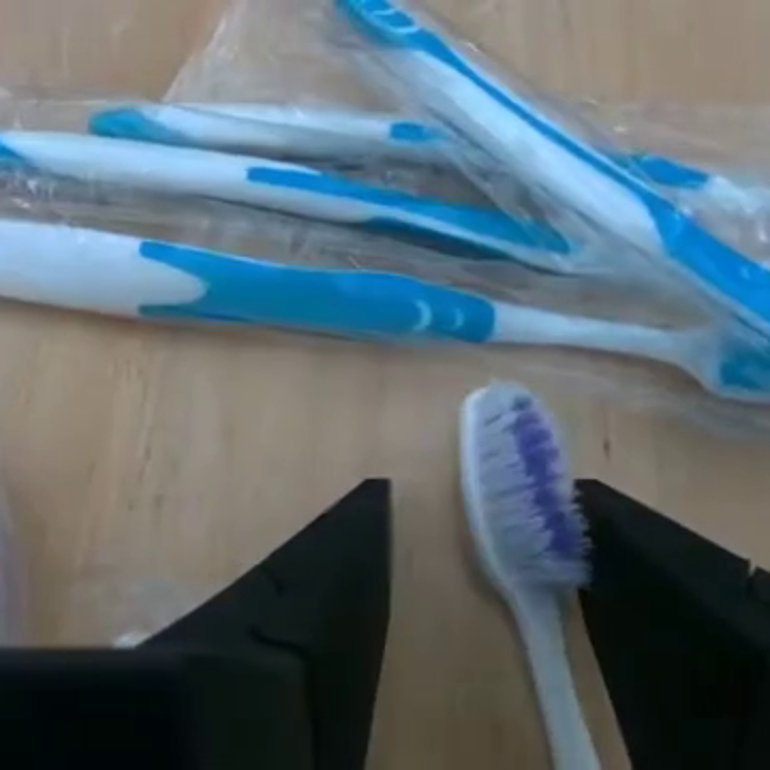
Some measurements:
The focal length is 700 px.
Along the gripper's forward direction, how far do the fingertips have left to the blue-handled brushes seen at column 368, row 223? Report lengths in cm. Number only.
3.1

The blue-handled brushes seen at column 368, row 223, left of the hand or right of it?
left

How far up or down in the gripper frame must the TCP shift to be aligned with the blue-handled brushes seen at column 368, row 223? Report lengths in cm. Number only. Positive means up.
+4.0

